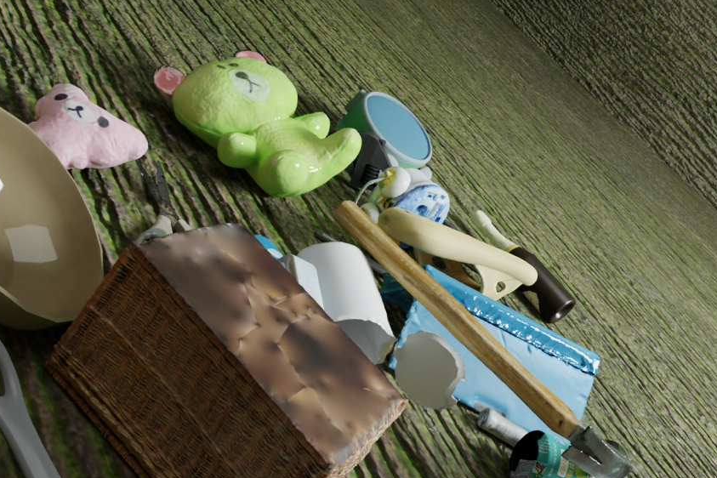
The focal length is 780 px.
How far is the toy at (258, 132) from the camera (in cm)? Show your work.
Edge pixels: (161, 67), (315, 189)
Physical size parallel to the image plane ≈ 20.8 cm
Apparent size = √((315 - 161)² + (189 - 67)²) = 196 px
Depth = focal length · physical size / apparent size = 780 · 20.8 / 196 = 82.8 cm
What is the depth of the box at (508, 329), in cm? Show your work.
Edge pixels: (407, 313), (585, 409)
Physical size parallel to the image plane ≈ 20.5 cm
Apparent size = √((585 - 407)² + (409 - 313)²) = 202 px
Depth = focal length · physical size / apparent size = 780 · 20.5 / 202 = 79.2 cm
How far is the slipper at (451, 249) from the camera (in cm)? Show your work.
Edge pixels: (381, 211), (530, 285)
Physical size parallel to the image plane ≈ 18.4 cm
Apparent size = √((530 - 381)² + (285 - 211)²) = 166 px
Depth = focal length · physical size / apparent size = 780 · 18.4 / 166 = 86.5 cm
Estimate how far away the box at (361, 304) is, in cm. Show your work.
Edge pixels: (306, 247), (456, 403)
Physical size parallel to the image plane ≈ 18.3 cm
Apparent size = √((456 - 306)² + (403 - 247)²) = 216 px
Depth = focal length · physical size / apparent size = 780 · 18.3 / 216 = 66.1 cm
